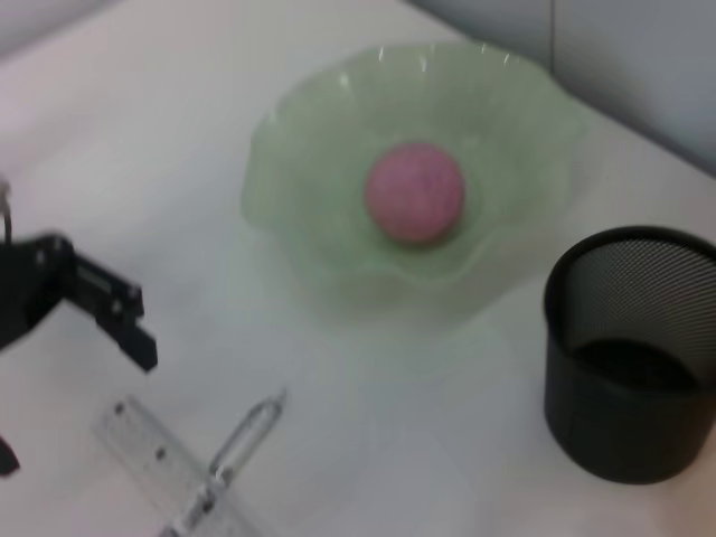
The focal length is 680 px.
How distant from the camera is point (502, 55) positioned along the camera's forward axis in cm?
47.1

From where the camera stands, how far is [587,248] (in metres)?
0.30

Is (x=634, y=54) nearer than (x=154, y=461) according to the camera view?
No

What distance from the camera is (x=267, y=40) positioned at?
633 millimetres

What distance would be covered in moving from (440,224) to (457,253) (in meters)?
0.03

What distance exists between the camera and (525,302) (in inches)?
15.95

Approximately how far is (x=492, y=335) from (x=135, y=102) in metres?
0.40

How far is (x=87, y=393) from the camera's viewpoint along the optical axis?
42.4 centimetres

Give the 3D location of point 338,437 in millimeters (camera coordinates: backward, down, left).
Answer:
(-374, 92, 15)

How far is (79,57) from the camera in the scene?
0.68 m

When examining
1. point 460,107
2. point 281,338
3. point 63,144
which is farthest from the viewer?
point 63,144

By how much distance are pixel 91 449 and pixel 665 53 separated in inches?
16.97

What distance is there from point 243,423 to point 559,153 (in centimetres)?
25.3

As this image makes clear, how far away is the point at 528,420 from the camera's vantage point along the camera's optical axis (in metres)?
0.36

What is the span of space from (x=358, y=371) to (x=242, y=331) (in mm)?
84

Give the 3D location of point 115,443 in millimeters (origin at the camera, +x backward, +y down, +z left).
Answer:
(-398, 101, 145)

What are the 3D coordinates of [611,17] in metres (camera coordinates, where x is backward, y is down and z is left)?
(-0.458, -0.170, -0.165)

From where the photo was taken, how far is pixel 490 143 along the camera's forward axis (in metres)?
0.48

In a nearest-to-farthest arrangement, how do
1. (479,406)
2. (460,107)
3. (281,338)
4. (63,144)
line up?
(479,406) → (281,338) → (460,107) → (63,144)

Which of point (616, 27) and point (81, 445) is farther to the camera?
point (616, 27)

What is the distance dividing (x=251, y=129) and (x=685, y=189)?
32.8 cm

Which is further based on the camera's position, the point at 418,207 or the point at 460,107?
the point at 460,107

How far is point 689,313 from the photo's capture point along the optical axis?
318 mm
